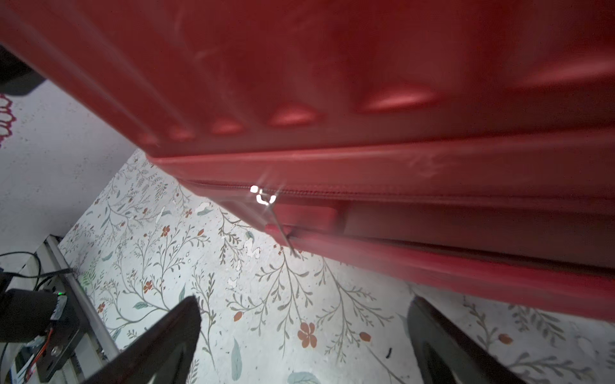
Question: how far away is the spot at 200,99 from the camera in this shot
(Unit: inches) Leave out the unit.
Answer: 2.6

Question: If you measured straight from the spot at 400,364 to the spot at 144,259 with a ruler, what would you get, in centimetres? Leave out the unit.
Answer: 35.3

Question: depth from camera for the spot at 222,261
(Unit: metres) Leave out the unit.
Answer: 0.258

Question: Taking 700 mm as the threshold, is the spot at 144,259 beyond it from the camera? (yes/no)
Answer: No

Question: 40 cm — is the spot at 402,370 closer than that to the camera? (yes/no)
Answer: Yes

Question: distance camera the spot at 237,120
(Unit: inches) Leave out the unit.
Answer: 2.7

